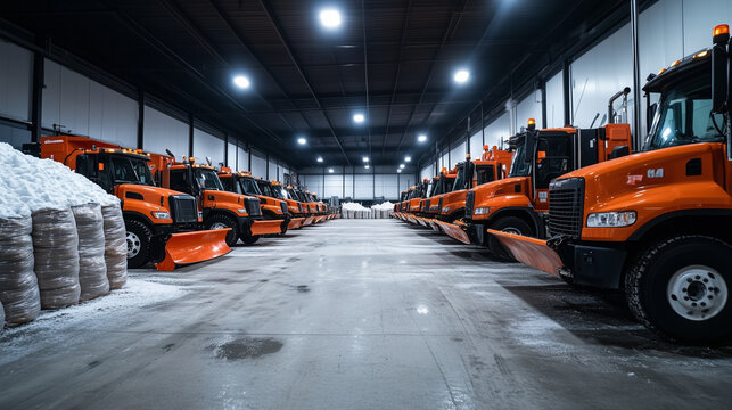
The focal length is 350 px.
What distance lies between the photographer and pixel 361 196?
154ft

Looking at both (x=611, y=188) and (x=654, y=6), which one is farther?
(x=654, y=6)

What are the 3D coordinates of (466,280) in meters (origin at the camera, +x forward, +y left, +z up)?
(5.81, -1.65, -1.25)

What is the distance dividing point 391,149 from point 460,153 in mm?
12092

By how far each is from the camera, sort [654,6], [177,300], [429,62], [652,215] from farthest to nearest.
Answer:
1. [429,62]
2. [654,6]
3. [177,300]
4. [652,215]

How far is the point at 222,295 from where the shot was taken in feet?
15.9

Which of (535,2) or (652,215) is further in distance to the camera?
(535,2)

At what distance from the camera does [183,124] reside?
19.5 m

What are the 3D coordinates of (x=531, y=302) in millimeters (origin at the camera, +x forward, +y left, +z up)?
(4496, -2103, -1240)

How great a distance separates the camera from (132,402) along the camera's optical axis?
85.4 inches

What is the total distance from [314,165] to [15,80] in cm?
3640

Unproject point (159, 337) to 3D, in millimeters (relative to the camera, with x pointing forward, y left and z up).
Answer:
(3256, 1901, -1223)

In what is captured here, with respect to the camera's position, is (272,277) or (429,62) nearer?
(272,277)

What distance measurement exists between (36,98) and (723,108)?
15382 mm

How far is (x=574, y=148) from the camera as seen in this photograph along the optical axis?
676cm

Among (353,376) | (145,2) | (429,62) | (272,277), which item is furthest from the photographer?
(429,62)

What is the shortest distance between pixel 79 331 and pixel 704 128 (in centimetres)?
640

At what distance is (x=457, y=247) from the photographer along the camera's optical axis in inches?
419

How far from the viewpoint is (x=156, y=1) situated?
32.8 feet

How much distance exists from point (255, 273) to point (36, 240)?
10.5 feet

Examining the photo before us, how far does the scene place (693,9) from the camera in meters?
6.76

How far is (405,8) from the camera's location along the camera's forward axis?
419 inches

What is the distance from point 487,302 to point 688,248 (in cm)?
207
